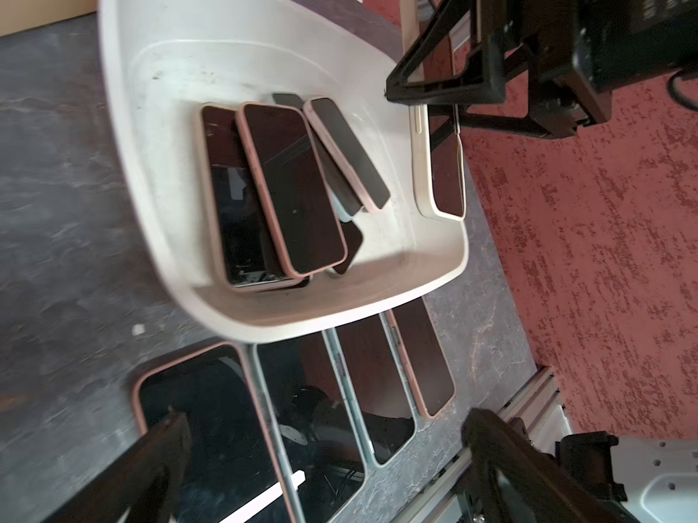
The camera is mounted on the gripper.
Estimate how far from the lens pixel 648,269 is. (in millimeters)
~532 mm
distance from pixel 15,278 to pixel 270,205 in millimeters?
~160 mm
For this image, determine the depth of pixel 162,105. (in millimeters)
~244 mm
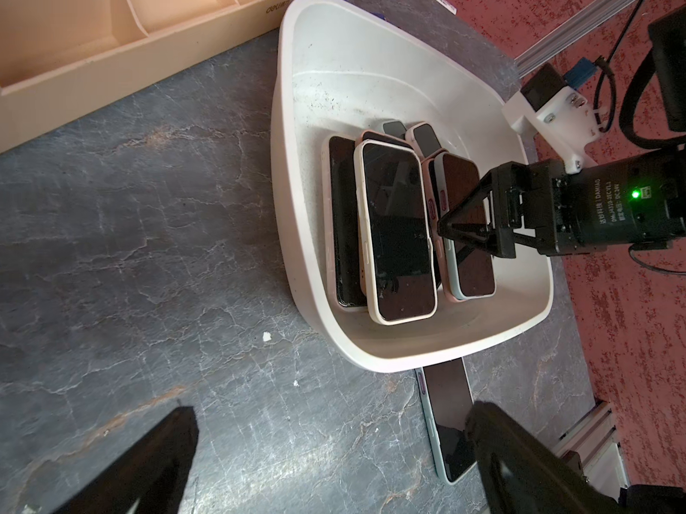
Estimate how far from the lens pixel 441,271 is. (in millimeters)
~301 mm
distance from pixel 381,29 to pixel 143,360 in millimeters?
~312 mm
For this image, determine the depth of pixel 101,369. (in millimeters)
~167 mm
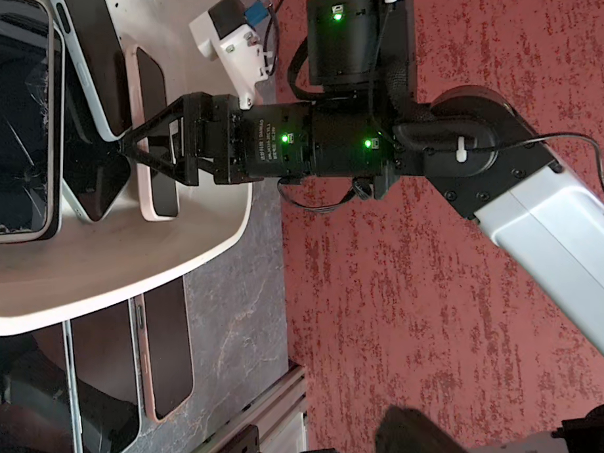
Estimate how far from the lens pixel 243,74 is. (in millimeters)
~367 mm
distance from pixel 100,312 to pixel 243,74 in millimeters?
~222 mm
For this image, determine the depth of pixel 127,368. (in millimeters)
~371 mm
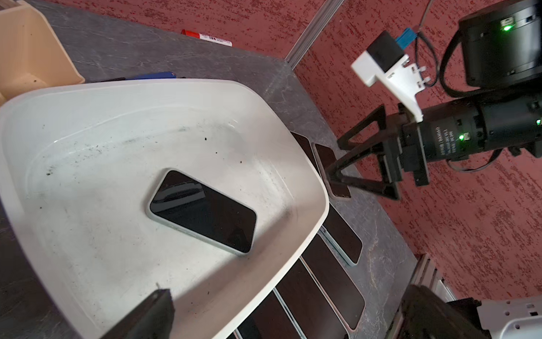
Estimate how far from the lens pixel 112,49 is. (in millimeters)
~427 mm
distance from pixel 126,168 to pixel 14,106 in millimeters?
~124 mm
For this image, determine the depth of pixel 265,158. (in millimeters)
~491 mm
